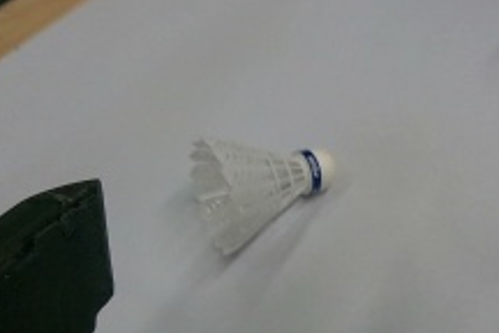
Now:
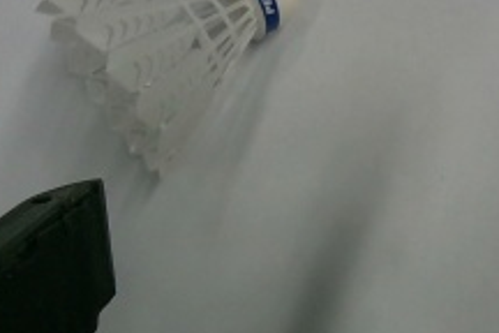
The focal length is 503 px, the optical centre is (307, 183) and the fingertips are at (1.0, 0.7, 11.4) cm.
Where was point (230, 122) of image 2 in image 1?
[281, 240]
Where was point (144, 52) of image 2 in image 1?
[241, 169]
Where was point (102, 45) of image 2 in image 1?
[221, 160]
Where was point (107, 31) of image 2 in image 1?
[225, 155]
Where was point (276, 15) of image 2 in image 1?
[319, 179]
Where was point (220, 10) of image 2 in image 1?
[290, 175]
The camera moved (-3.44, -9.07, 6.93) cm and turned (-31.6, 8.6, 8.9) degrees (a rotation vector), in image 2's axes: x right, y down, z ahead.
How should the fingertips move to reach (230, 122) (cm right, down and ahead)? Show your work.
Same point in image 1: (281, 240)
Lens distortion: small
Without the rotation = (281, 240) rotated by (31.6, -8.6, -8.9) degrees = (183, -43)
Shift in y = -43 − 122 = -165 px
Pixels from centre = -43 − 183 = -226 px
Depth = (focal length × move down − pixels from centre × move ahead) ÷ shift = (503 × (-9.07) − (-226) × 6.93) ÷ (-165) = (-4562.21 − (-1566.18)) ÷ (-165) = -2996.03 ÷ (-165) = 18.2 cm
Right of the camera = (x − centre x) × depth ÷ focal length = (230 − 307) × 18.2 ÷ 503 = -2.8 cm
Down from the camera = (y − centre y) × depth ÷ focal length = (122 − 183) × 18.2 ÷ 503 = -2.2 cm
From the fingertips = (right, down, depth) − fingertips = (-2.8, -2.2, 18.2) − (1.0, 0.7, 11.4) = (-3.8, -2.9, 6.8) cm
Would closing now pinch that exact spot? no
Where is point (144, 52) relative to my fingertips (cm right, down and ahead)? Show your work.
Same point in image 1: (241, 169)
Lens distortion: small
Without the rotation = (241, 169) rotated by (31.6, -8.6, -8.9) degrees = (113, -131)
Shift in y = -131 − 52 = -183 px
Pixels from centre = -131 − 183 = -314 px
Depth = (focal length × move down − pixels from centre × move ahead) ÷ shift = (503 × (-9.07) − (-314) × 6.93) ÷ (-183) = (-4562.21 − (-2176.02)) ÷ (-183) = -2386.19 ÷ (-183) = 13.0 cm
Right of the camera = (x − centre x) × depth ÷ focal length = (144 − 307) × 13.0 ÷ 503 = -4.2 cm
Down from the camera = (y − centre y) × depth ÷ focal length = (52 − 183) × 13.0 ÷ 503 = -3.4 cm
From the fingertips = (right, down, depth) − fingertips = (-4.2, -3.4, 13.0) − (1.0, 0.7, 11.4) = (-5.2, -4.1, 1.6) cm
Would closing now pinch that exact spot? no
